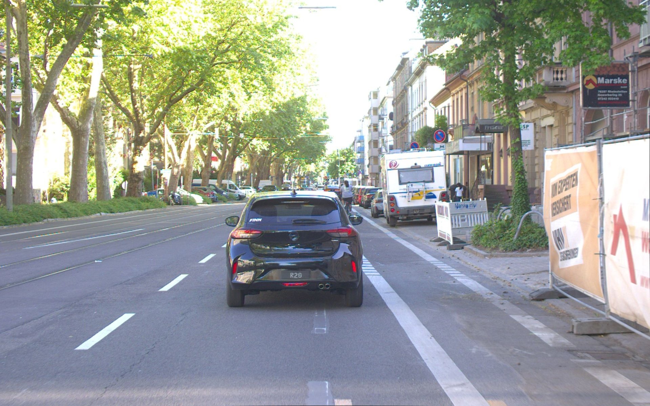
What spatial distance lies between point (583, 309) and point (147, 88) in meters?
66.2

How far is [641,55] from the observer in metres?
28.6

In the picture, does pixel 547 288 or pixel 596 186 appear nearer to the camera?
pixel 596 186

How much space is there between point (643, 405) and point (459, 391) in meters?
1.34

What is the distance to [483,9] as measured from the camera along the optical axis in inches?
943

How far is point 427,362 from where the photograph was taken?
33.5 feet

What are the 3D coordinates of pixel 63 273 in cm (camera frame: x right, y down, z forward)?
(-460, 131, 2054)

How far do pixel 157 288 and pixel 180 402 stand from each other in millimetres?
9280

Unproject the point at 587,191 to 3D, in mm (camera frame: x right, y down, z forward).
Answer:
(2994, -83, 13127)

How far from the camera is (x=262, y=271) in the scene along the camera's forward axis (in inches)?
535

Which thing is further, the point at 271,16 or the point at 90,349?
the point at 271,16

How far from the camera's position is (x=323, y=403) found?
8297mm

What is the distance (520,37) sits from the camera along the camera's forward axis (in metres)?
24.7

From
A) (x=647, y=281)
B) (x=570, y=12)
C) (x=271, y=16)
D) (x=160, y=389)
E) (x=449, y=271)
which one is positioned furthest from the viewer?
(x=271, y=16)

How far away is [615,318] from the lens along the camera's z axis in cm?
1208

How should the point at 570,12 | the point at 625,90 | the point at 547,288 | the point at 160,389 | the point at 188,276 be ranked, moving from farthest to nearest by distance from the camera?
the point at 625,90 > the point at 570,12 > the point at 188,276 > the point at 547,288 > the point at 160,389

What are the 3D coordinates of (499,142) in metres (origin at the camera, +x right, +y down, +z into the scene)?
(9.36, -2.99, 61.48)

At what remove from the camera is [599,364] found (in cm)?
1029

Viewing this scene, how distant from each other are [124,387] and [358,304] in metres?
5.42

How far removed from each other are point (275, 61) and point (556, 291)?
6347 centimetres

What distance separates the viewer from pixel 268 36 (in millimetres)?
73994

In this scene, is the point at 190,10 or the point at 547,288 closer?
the point at 547,288

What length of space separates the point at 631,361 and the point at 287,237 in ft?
14.7
